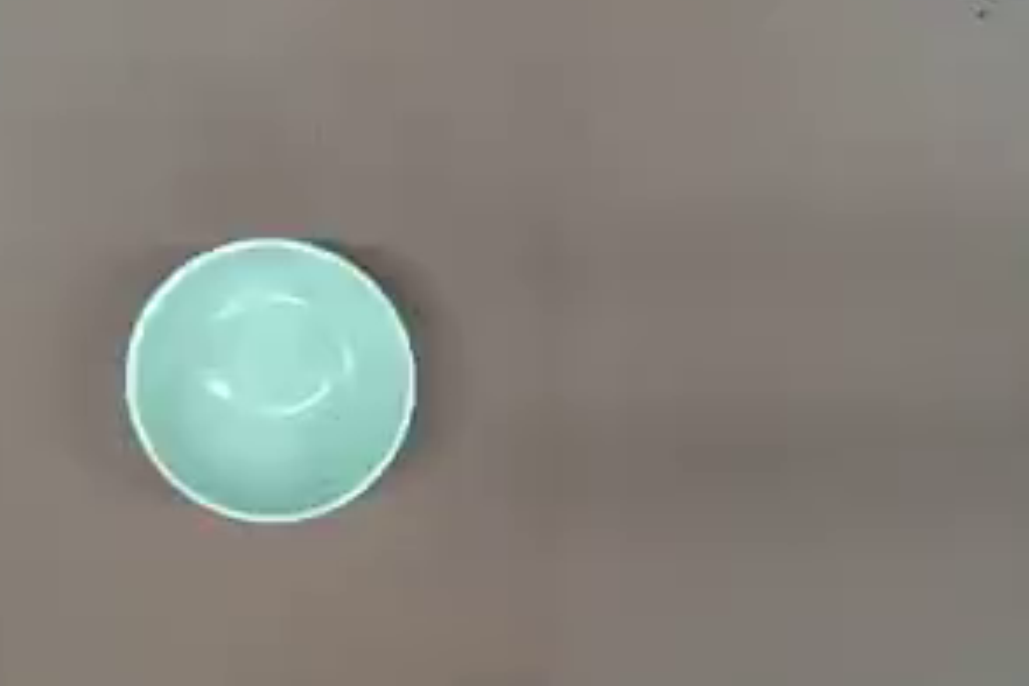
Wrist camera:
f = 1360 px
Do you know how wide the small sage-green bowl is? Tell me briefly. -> In reality, the small sage-green bowl is 0.125 metres wide.
